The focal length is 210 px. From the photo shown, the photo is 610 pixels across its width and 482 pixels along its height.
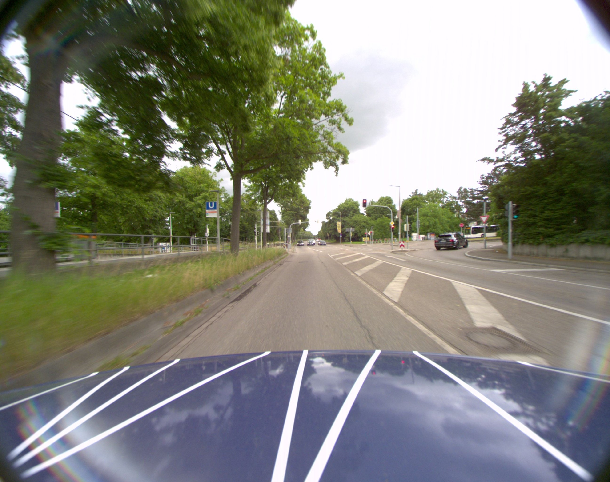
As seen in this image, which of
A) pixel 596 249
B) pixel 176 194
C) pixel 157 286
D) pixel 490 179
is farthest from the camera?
pixel 490 179

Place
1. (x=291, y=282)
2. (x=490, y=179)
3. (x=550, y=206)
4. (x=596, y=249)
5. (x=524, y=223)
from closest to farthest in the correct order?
(x=291, y=282), (x=596, y=249), (x=550, y=206), (x=524, y=223), (x=490, y=179)

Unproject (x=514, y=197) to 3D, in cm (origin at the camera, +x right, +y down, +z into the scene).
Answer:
(1346, -296, 1386)

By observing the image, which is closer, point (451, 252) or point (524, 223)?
point (524, 223)

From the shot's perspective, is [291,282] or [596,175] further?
[596,175]

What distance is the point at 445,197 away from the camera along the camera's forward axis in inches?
3004

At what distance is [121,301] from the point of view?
10.7ft

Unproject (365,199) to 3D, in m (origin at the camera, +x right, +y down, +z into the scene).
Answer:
(7.43, -5.44, 26.77)

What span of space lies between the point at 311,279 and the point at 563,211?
13.9 meters

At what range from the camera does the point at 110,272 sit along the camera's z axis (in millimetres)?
6154

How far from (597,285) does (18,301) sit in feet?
42.9

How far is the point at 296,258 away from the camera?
20.5 m

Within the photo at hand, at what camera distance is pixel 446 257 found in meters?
16.0

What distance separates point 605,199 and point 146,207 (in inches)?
1294

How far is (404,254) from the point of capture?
19500 mm

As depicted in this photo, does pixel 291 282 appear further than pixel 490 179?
No

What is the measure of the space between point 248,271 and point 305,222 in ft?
167

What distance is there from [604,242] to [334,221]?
68.5 meters

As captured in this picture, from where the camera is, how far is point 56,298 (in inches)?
114

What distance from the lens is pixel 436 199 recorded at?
236 ft

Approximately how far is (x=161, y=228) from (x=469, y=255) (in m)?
34.6

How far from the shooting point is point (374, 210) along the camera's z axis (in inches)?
2991

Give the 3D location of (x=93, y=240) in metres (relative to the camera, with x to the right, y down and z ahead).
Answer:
(-5.86, -0.08, 5.91)
